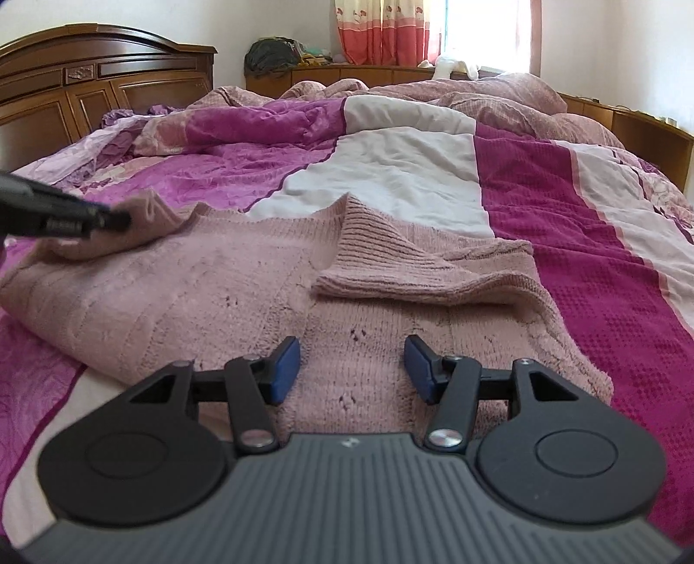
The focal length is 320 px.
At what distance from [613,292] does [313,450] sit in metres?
0.286

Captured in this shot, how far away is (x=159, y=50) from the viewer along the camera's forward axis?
1242 mm

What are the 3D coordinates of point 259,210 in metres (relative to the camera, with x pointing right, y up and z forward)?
(-0.109, 0.065, 0.365)

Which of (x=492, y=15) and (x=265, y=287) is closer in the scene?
(x=265, y=287)

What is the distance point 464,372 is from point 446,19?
2936 millimetres

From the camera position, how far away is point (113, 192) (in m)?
0.486

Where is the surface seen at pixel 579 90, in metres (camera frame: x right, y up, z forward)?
(1.922, 1.483, 1.904)

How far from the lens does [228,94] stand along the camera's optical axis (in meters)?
0.908

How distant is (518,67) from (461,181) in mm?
2492

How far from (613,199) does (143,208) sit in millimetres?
636

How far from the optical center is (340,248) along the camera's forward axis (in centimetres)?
21.9

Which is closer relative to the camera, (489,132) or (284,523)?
(284,523)

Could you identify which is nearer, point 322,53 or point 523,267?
point 523,267

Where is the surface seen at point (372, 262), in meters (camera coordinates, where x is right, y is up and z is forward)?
(0.013, 0.002, 0.208)

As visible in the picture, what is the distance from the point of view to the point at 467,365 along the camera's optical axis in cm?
8.9

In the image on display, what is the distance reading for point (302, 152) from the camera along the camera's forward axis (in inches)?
24.35

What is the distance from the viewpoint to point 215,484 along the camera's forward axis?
0.041 metres

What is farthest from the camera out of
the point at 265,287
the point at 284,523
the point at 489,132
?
the point at 489,132

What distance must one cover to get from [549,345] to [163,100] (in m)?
1.825

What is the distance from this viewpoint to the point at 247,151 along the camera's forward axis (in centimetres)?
60.6

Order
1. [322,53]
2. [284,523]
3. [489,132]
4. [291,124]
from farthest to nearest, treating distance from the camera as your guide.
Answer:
[322,53], [291,124], [489,132], [284,523]

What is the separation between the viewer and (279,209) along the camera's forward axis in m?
0.364

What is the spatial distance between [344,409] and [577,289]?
0.217 meters
